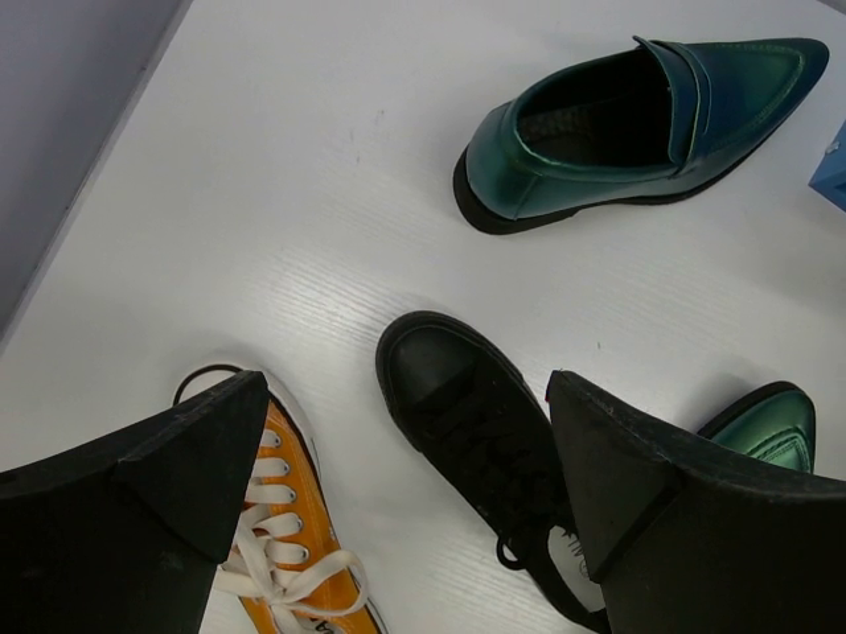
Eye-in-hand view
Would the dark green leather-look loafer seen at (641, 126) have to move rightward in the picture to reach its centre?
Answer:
no
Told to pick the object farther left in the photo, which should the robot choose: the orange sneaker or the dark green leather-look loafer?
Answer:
the orange sneaker
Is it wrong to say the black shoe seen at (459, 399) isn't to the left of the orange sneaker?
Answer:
no
